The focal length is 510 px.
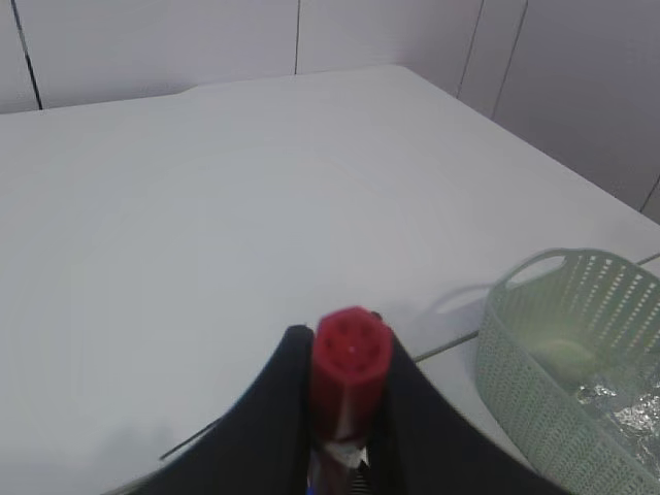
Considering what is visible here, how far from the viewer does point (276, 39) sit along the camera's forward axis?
81.4cm

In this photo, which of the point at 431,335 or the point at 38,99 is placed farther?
the point at 38,99

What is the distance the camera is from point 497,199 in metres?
0.63

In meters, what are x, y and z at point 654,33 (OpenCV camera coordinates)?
(0.498, -0.304, 0.785)

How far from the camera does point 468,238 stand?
56.5cm

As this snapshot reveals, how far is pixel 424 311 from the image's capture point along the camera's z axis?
0.47 m

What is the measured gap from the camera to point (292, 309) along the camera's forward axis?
45.9 cm

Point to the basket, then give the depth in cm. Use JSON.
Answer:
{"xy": [557, 362], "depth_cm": 43.2}

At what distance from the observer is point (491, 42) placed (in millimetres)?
1002

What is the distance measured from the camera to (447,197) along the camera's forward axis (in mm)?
626

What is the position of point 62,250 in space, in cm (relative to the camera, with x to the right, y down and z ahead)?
(-25.9, 1.9, 49.4)

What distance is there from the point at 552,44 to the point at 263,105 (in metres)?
0.56

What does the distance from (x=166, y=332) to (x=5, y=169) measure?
32.7 centimetres

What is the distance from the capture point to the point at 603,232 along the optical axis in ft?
1.96

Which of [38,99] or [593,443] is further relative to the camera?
[38,99]

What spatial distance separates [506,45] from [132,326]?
0.91m

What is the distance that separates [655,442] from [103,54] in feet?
2.50

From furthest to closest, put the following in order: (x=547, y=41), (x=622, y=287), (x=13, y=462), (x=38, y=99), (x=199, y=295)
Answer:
1. (x=547, y=41)
2. (x=38, y=99)
3. (x=199, y=295)
4. (x=622, y=287)
5. (x=13, y=462)
